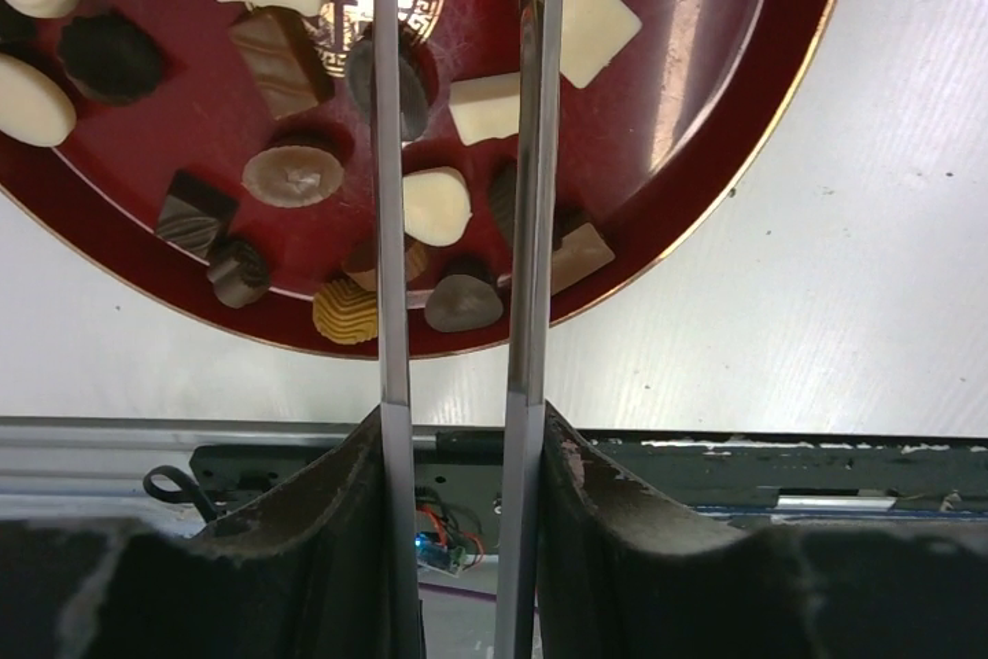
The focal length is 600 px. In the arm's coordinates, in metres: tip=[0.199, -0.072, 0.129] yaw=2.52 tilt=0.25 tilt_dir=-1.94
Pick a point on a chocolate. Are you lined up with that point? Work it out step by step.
Chocolate: pixel (268, 35)
Spot straight below the gripper: (483, 210)
Offset right in the picture ≈ -0.069 m
Offset up in the picture ≈ 0.067 m
Picture right, in the arm's axes = (cos(yaw), sin(yaw)) = (cos(2.52), sin(2.52)) = (-0.813, 0.582)
Picture up, in the arm's axes = (-sin(yaw), cos(yaw)) = (-0.582, -0.813)
Move = offset right × picture right + offset up × picture up = -0.069 × (-0.813, 0.582) + 0.067 × (-0.582, -0.813) = (0.017, -0.095) m
Goal = tip + move = (0.199, -0.072) + (0.017, -0.095) = (0.216, -0.167) m
Length of the move = √(0.017² + (-0.095)²) = 0.097 m
Lined up (within 0.02 m)? 0.097 ≥ 0.02, so no
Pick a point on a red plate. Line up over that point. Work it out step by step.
Red plate: pixel (671, 117)
Spot straight below the gripper: (483, 210)
Offset right in the picture ≈ 0.070 m
Offset up in the picture ≈ 0.036 m
Picture right, in the arm's axes = (cos(yaw), sin(yaw)) = (cos(2.52), sin(2.52)) = (-0.813, 0.582)
Picture up, in the arm's axes = (-sin(yaw), cos(yaw)) = (-0.582, -0.813)
Move = offset right × picture right + offset up × picture up = 0.070 × (-0.813, 0.582) + 0.036 × (-0.582, -0.813) = (-0.078, 0.011) m
Goal = tip + move = (0.199, -0.072) + (-0.078, 0.011) = (0.121, -0.061) m
Length of the move = √((-0.078)² + 0.011²) = 0.079 m
Lined up to begin with (within 0.02 m)? 0.079 ≥ 0.02, so no
